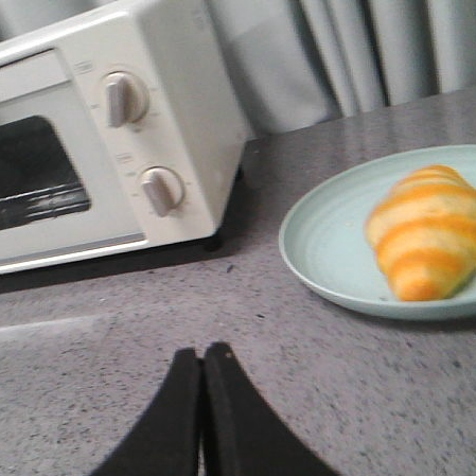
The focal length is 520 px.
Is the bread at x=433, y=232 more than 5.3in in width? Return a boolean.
false
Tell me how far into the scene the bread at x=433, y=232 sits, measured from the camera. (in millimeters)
about 312mm
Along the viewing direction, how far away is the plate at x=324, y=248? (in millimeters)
about 400mm
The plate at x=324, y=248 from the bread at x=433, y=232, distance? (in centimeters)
about 9.9cm
